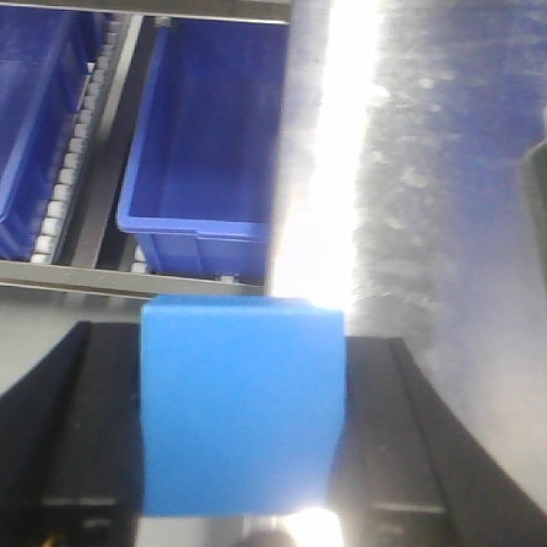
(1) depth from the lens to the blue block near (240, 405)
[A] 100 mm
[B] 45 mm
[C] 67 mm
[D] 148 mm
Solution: [A]
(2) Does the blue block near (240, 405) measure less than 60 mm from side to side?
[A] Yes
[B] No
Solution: [A]
